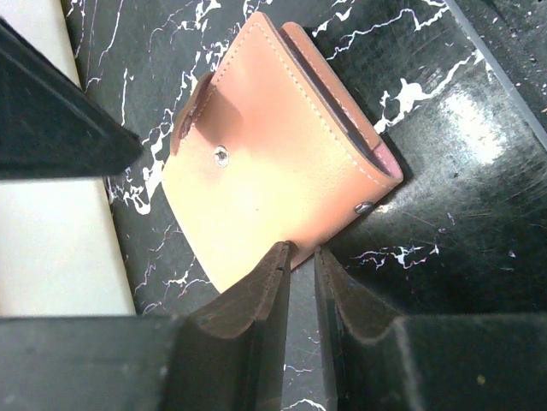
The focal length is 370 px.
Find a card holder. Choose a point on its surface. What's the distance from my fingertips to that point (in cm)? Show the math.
Where the fingertips would meet: at (301, 253), depth ≈ 14.9 cm
Card holder: at (282, 167), depth ≈ 13.4 cm
Forward = object depth - fingertip depth = 13.4 - 14.9 = -1.5 cm
Right of the fingertips ≈ -0.6 cm
Down from the fingertips ≈ -3.3 cm
Straight-line distance = √(forward² + right² + down²) = √((-1.5)² + (-0.6)² + (-3.3)²) = 3.7 cm
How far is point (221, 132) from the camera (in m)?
0.151
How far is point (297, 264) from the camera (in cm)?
15.3
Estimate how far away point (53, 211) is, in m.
0.237
